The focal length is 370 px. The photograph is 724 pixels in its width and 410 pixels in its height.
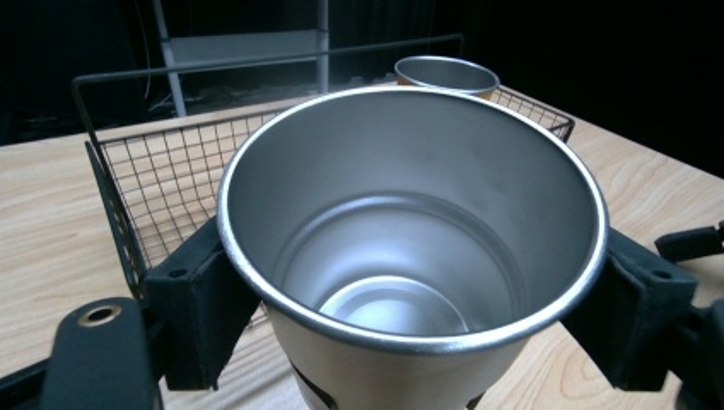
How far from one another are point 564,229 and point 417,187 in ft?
0.141

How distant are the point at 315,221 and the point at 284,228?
1.1cm

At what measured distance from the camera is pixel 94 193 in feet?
1.068

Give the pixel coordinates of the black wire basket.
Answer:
(128, 205)

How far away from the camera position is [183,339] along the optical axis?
0.214 ft

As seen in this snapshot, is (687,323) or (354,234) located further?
(354,234)

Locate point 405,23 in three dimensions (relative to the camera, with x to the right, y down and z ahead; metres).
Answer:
(0.285, -1.145, 2.326)

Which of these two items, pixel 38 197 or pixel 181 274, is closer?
pixel 181 274

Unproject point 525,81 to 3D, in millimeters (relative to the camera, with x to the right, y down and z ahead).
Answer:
(520, -389, 1162)

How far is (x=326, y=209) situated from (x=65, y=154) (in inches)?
15.58

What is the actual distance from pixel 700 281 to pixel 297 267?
1.156 ft

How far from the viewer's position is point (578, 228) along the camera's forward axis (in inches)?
2.87

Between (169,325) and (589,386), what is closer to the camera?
(169,325)

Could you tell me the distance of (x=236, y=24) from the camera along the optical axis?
1.880 metres

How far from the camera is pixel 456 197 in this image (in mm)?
106

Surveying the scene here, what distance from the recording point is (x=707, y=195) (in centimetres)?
40.5

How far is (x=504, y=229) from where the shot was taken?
0.319 feet

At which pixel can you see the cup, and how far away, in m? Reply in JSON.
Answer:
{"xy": [410, 257], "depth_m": 0.123}

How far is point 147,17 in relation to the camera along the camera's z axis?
163.2cm
